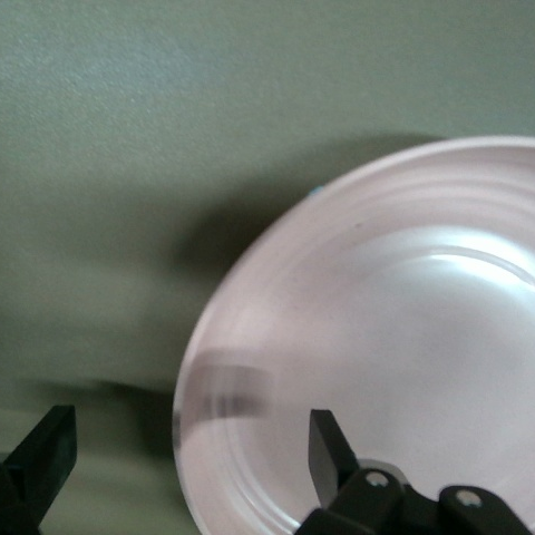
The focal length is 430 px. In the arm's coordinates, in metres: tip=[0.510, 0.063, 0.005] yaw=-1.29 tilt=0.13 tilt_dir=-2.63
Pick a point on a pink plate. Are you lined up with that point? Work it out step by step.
Pink plate: pixel (395, 357)
Where the gripper would land: (192, 435)
Gap right in the image ≈ 0.079 m
Gap up in the image ≈ 0.026 m
Image right, in the arm's axes = (cos(yaw), sin(yaw)) = (cos(-1.29), sin(-1.29)) = (0.277, -0.961)
Image up, in the arm's axes = (-sin(yaw), cos(yaw)) = (0.961, 0.277)
Move = gap right * image right + gap up * image up = 0.079 * (0.277, -0.961) + 0.026 * (0.961, 0.277) = (0.047, -0.069) m
Target = tip + move = (0.510, 0.063) + (0.047, -0.069) = (0.557, -0.006) m
Length of the move = sqrt(0.047^2 + (-0.069)^2) = 0.083 m
Lined up (within 0.02 m)? 0.083 >= 0.02, so no
